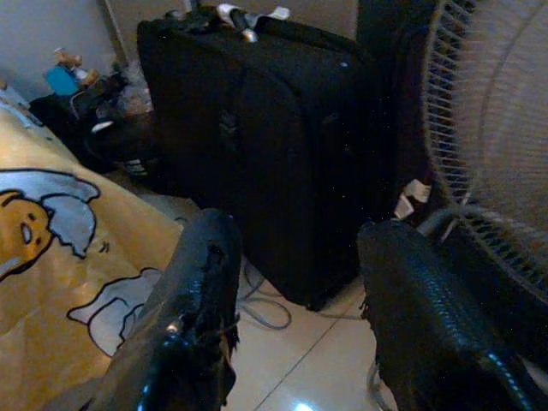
- the spot at (358, 71) distance from lens: 57.1 cm
- the black suitcase near (274, 128) depth value: 56.3 cm
- depth reading for the spot at (462, 107): 33.5 cm
- camera depth of the spot at (111, 348): 57.5 cm
